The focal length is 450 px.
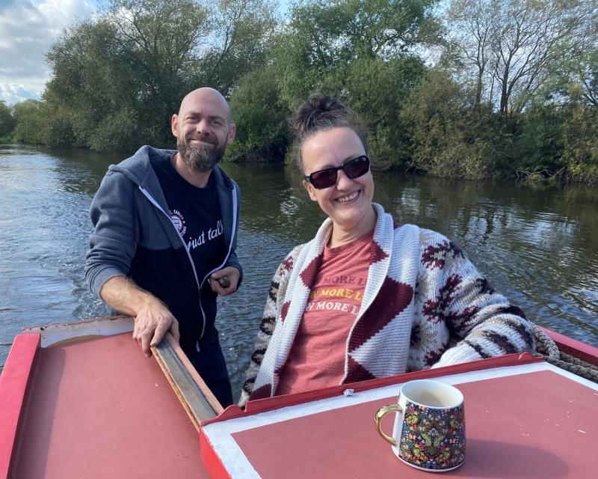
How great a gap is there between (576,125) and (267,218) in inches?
594

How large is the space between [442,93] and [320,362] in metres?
20.8

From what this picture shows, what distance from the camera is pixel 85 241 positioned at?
27.2 feet

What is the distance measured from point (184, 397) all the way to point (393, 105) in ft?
73.8

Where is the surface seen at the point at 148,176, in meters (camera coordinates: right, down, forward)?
(-0.80, -0.34, 2.42)

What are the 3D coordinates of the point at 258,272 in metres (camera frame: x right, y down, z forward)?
(-0.63, 0.50, 7.04)

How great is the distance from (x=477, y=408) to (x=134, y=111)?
105ft

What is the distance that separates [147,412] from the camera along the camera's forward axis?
1391mm

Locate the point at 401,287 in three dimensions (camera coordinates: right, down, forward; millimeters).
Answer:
(388, 179, 1715)

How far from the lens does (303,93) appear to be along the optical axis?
23797 mm

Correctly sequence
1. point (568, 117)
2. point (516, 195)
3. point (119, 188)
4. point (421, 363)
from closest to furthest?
point (421, 363)
point (119, 188)
point (516, 195)
point (568, 117)

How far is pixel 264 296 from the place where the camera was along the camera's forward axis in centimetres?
611

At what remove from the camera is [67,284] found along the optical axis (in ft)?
20.6

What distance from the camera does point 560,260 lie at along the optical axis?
8.00 meters

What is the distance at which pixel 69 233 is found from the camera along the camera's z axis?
8.90 m

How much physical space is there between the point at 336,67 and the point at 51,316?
21.1m

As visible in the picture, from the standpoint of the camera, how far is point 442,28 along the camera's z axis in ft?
70.3

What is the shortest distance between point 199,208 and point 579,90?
2039 centimetres

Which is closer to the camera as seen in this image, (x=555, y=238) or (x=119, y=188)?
(x=119, y=188)

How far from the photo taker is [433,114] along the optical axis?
2105 centimetres

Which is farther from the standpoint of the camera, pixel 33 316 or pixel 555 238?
pixel 555 238

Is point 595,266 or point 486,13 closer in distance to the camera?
point 595,266

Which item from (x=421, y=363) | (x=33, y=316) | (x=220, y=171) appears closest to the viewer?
(x=421, y=363)
